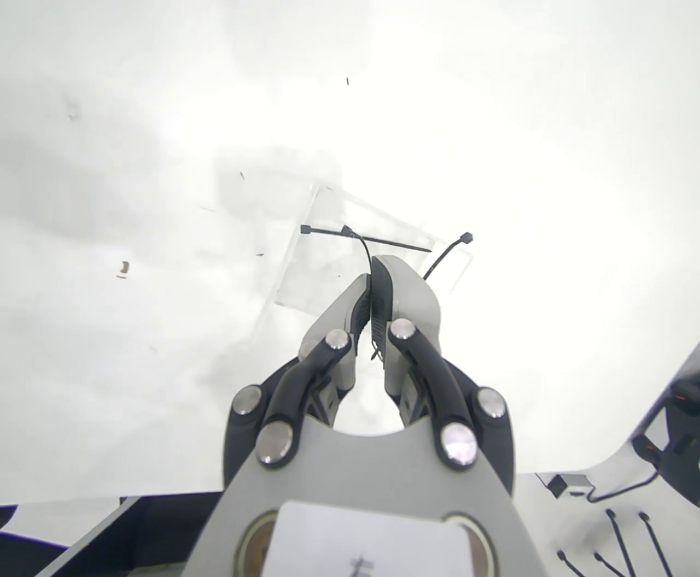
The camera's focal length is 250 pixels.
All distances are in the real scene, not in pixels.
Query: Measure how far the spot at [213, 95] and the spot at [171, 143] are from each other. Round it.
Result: approximately 3 cm
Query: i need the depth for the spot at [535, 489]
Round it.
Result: approximately 154 cm
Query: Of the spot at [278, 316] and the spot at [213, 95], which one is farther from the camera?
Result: the spot at [278, 316]
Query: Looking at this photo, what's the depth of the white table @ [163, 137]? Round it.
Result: approximately 13 cm
